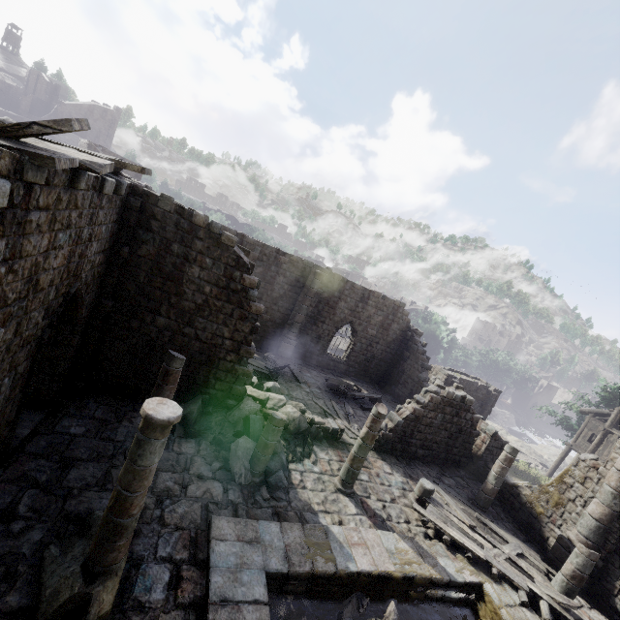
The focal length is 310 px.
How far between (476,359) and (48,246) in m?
84.2

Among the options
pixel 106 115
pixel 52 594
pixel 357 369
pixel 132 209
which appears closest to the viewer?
pixel 52 594

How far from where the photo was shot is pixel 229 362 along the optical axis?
1165 centimetres

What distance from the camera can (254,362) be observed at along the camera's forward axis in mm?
17125

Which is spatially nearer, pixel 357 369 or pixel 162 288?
pixel 162 288

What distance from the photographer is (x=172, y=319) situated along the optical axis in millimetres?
10680

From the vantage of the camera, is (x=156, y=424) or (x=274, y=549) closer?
(x=156, y=424)

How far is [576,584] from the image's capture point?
9922 mm

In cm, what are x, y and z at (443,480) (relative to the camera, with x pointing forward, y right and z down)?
(1484, 638, 819)

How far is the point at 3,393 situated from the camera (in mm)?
6109

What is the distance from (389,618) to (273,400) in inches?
298

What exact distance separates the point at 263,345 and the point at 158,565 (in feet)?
52.2

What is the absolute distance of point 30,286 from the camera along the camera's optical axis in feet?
18.5

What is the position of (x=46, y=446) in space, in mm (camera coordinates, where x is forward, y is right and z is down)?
(7996, -6784, 3511)

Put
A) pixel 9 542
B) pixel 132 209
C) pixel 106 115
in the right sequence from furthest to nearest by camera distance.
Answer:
pixel 106 115, pixel 132 209, pixel 9 542

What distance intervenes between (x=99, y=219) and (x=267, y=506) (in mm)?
9021

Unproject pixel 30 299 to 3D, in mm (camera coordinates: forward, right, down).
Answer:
(5832, -5258, -191)

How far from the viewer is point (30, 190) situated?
15.3 ft

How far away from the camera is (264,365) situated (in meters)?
18.0

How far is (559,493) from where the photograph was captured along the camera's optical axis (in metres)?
13.1

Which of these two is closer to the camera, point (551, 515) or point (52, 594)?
point (52, 594)

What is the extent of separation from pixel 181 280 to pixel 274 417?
215 inches

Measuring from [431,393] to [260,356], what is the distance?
10.7 metres
